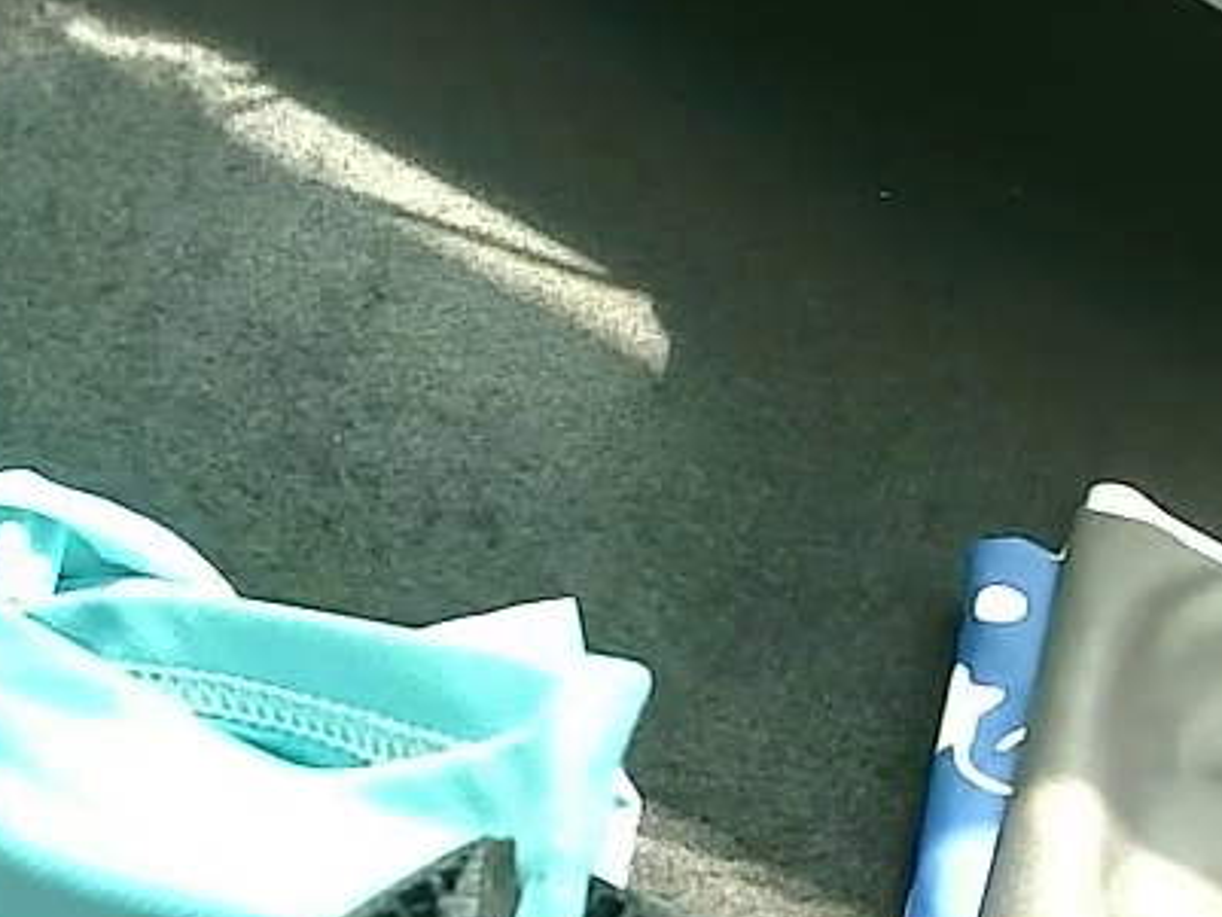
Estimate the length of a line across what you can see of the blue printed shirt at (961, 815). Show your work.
Real size ≈ 1.7 cm
Edges: (925, 808), (999, 823)
Size in the image = sqrt((999 - 925)^2 + (823 - 808)^2) = 76 px
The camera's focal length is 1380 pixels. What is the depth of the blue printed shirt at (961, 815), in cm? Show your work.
Distance = focal length * real size / size in the image = 1380 * 1.7 / 76 = 30.9 cm
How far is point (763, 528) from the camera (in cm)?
35.2
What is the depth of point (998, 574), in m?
0.322
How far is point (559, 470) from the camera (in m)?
0.347
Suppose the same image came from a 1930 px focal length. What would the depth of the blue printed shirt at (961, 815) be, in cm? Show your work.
Distance = focal length * real size / size in the image = 1930 * 1.7 / 76 = 43.2 cm
